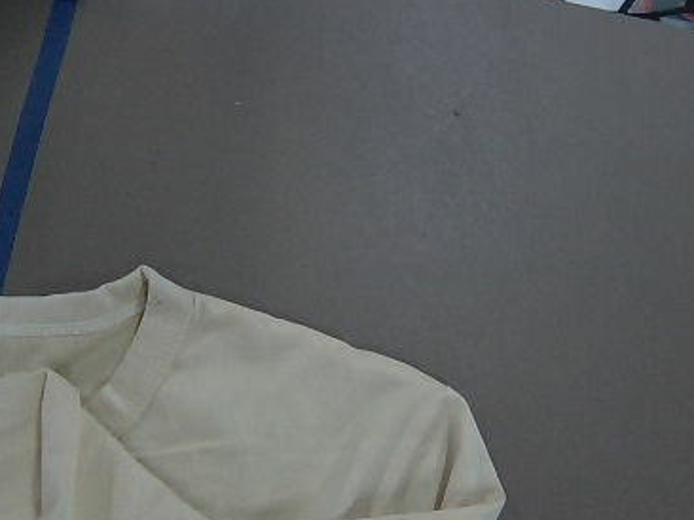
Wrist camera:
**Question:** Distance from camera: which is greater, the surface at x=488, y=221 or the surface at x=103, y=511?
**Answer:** It's the surface at x=488, y=221.

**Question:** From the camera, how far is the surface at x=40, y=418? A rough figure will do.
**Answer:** It's roughly 34 centimetres from the lens.

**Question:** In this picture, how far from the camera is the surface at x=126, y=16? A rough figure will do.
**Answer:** Around 40 centimetres.

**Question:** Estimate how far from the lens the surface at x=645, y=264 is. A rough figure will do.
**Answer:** Maybe 41 centimetres.

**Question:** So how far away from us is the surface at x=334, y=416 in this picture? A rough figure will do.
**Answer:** Roughly 36 centimetres.

